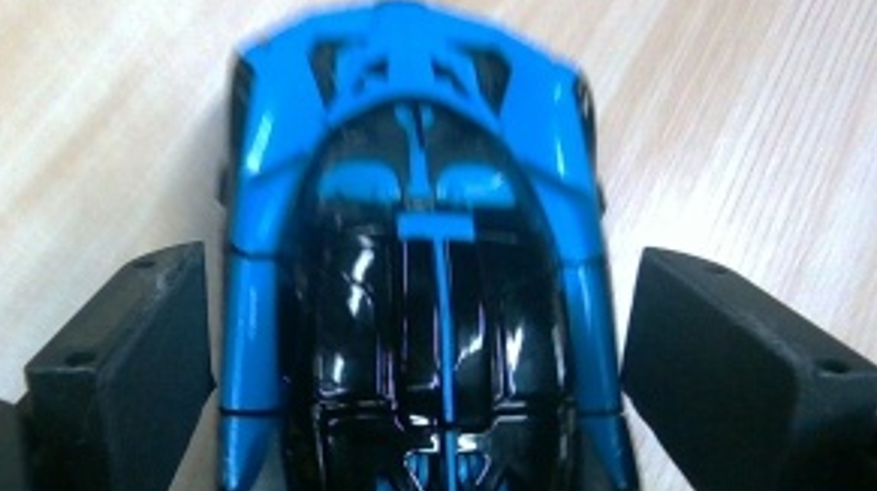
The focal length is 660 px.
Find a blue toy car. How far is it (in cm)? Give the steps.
Location: (423, 335)
Edges: (228, 360), (609, 299)
Apparent size = sqrt((609 - 228)^2 + (360 - 299)^2) = 386 px
Real size ≈ 5.6 cm
Depth = focal length * real size / apparent size = 660 * 5.6 / 386 = 9.6 cm
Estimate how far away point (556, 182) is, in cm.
11.0
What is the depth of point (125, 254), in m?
0.128
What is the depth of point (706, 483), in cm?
7.9
